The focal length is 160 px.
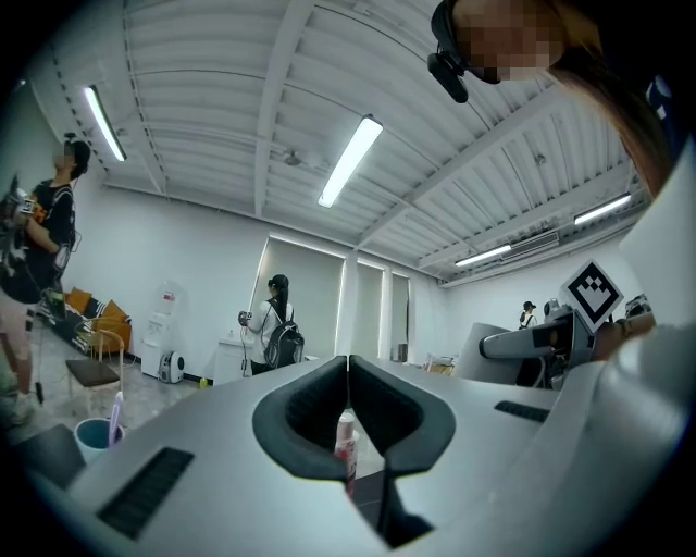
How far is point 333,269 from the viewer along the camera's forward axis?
11.530 feet

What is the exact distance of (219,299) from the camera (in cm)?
230.7

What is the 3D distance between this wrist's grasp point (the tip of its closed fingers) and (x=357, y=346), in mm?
3496

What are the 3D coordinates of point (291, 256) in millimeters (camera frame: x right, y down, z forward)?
(-1126, -388, 3159)

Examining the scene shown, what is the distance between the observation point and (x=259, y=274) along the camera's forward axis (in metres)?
2.77

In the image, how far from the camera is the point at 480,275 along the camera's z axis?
3733 mm

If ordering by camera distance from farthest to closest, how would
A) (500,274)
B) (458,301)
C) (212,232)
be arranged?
1. (458,301)
2. (500,274)
3. (212,232)

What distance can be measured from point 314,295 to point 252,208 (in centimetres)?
202.7

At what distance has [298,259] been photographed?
3.21m

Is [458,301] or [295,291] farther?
[458,301]

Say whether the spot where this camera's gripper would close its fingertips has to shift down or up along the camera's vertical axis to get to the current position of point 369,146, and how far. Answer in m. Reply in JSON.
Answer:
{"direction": "up", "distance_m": 1.252}

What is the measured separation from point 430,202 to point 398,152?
101.6cm

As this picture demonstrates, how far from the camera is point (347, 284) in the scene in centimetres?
349.3

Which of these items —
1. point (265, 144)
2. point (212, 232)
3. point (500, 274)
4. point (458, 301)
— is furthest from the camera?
point (458, 301)

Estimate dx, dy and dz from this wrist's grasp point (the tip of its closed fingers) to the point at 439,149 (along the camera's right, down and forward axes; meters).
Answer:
(1.062, -1.538, 1.398)

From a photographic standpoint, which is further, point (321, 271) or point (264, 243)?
point (321, 271)

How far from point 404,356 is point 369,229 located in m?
3.15

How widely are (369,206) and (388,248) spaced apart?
146.4cm

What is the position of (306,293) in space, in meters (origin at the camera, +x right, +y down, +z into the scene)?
(-0.825, 0.340, 3.119)

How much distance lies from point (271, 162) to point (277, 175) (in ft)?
0.77

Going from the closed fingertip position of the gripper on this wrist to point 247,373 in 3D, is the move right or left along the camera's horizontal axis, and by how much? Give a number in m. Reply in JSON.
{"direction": "left", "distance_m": 1.312}

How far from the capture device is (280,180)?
2174 millimetres

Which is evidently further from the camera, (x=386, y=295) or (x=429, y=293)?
(x=429, y=293)

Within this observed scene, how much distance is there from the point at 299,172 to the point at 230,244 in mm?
1779

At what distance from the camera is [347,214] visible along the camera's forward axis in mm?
2863

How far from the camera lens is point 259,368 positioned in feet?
4.70

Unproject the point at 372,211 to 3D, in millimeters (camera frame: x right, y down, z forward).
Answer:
(412, -1115, 2735)
